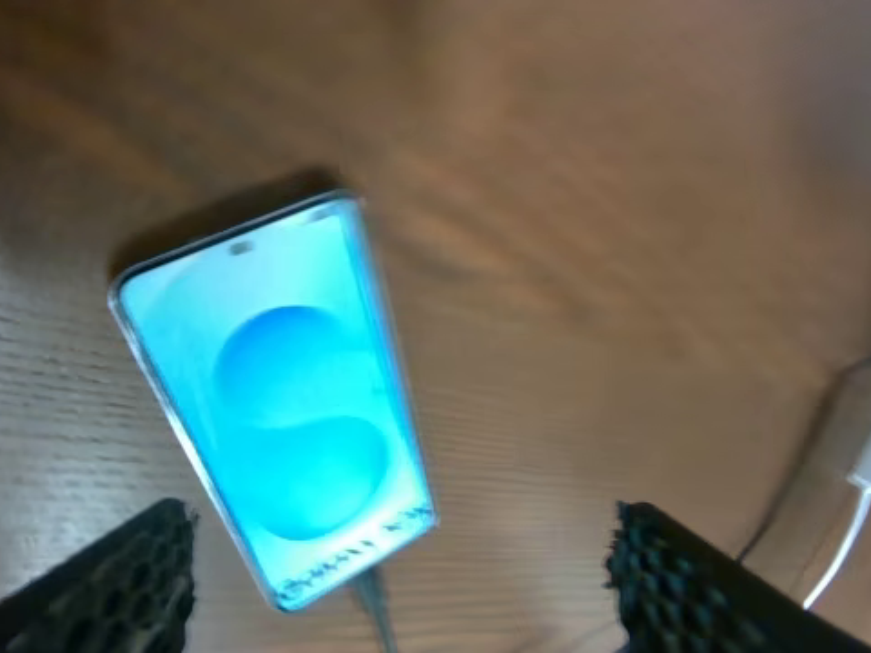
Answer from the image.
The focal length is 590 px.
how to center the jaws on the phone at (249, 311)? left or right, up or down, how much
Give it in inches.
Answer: 1.7 inches left, 0.1 inches up
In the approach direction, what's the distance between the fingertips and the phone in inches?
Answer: ~3.2 inches
